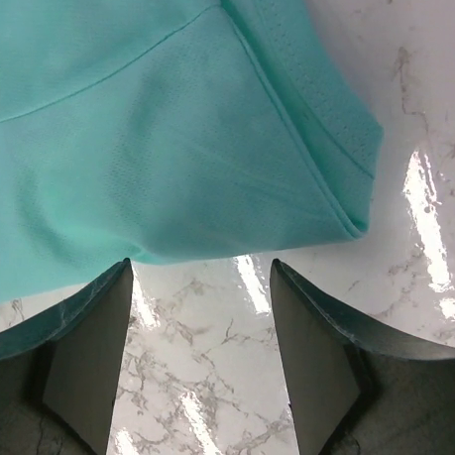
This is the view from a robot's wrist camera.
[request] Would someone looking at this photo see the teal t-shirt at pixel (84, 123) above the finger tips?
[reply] Yes.
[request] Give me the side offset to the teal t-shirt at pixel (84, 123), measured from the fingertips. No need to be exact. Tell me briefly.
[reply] Best guess: 49 millimeters left.
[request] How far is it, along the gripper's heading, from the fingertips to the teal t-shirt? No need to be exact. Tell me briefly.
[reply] 58 millimeters.
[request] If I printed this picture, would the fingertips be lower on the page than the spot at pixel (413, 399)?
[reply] No.
